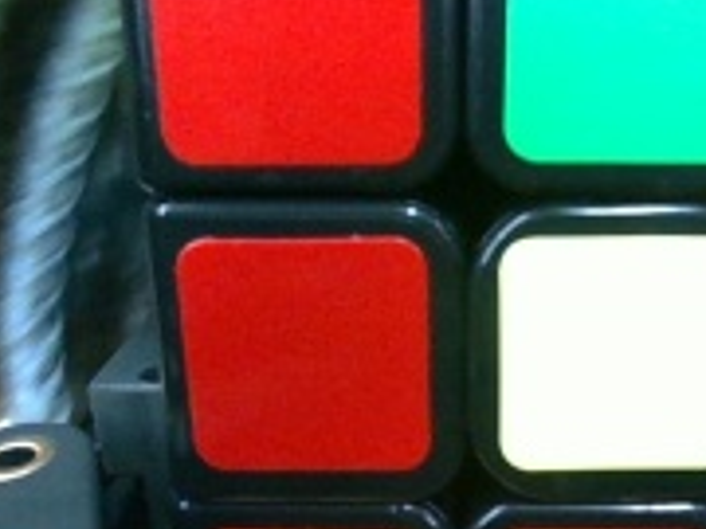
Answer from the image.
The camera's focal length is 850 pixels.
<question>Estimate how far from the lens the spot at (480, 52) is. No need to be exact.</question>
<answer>0.06 m</answer>
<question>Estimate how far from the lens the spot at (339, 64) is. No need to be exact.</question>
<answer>0.06 m</answer>
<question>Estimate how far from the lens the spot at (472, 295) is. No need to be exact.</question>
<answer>0.07 m</answer>
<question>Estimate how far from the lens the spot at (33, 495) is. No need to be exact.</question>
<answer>0.07 m</answer>
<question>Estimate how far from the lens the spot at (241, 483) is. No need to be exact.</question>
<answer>0.08 m</answer>
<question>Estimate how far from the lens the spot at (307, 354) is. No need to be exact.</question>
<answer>0.07 m</answer>
